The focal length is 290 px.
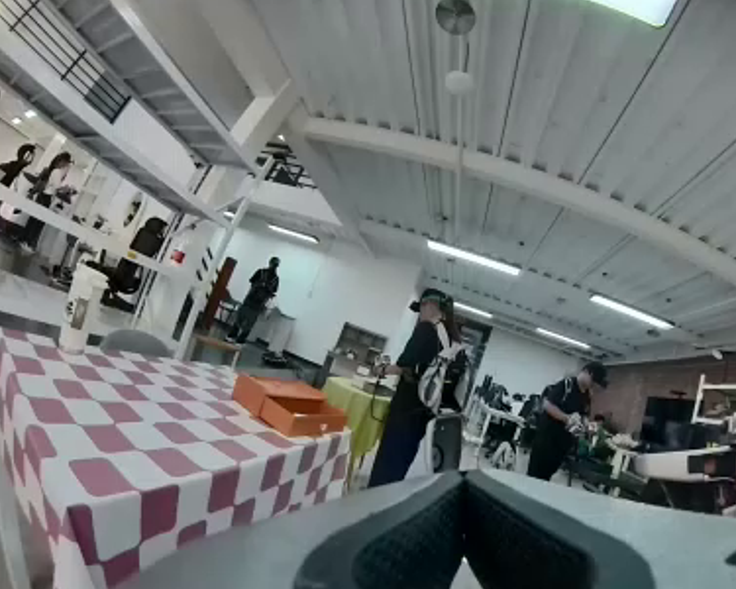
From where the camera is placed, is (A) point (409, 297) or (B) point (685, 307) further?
(A) point (409, 297)

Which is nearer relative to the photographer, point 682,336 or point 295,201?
point 682,336

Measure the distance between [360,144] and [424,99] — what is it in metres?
0.787

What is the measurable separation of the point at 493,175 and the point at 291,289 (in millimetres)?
4155

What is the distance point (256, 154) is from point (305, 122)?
73.4 centimetres

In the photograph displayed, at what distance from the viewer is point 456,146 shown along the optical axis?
96.32 inches

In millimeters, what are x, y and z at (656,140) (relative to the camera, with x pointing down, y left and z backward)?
(-1135, -1810, -1282)

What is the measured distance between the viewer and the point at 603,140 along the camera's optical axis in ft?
5.147

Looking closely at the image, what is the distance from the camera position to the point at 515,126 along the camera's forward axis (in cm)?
194.7

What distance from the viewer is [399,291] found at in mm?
5037

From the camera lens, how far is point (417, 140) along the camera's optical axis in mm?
2559

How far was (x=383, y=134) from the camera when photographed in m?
2.671

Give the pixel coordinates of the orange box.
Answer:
(291, 407)

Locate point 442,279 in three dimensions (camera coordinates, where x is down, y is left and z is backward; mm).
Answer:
(-272, -1277, -5071)

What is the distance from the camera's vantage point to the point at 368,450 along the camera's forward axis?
6.530ft

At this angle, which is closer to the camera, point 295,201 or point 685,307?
point 685,307

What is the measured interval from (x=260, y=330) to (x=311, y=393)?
494.3 centimetres

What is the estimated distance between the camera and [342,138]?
280.2cm
